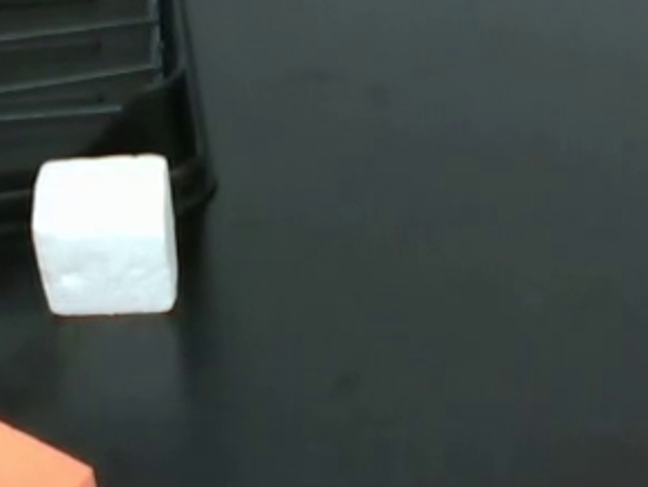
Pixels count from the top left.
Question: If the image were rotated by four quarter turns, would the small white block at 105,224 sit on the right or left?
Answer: Left.

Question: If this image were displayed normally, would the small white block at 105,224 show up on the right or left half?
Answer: Left.

